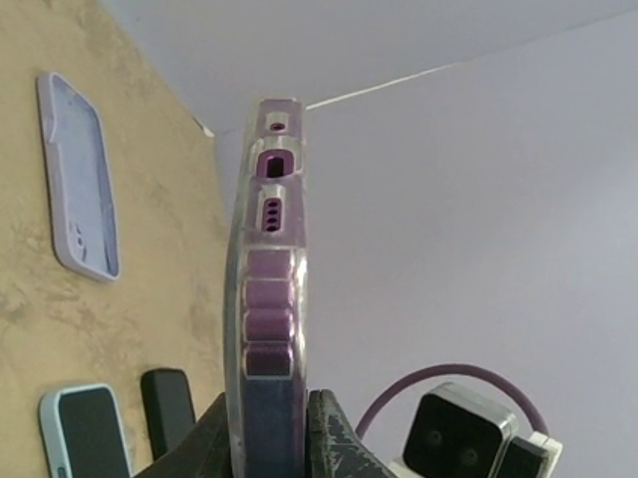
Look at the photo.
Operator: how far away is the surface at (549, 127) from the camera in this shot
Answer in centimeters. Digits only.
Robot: 85.6
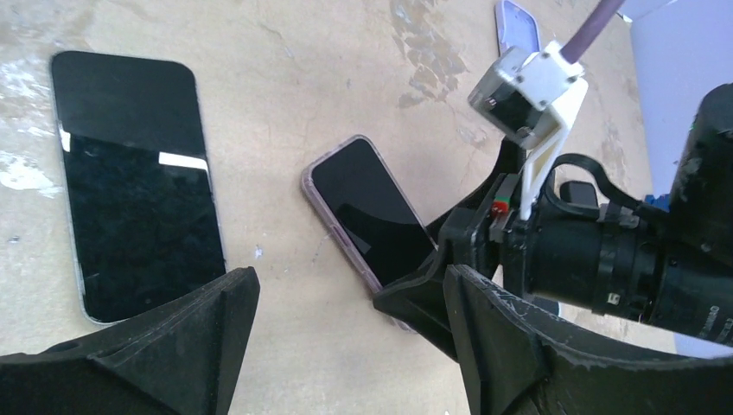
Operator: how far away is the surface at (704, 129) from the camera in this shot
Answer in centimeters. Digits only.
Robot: 12.6
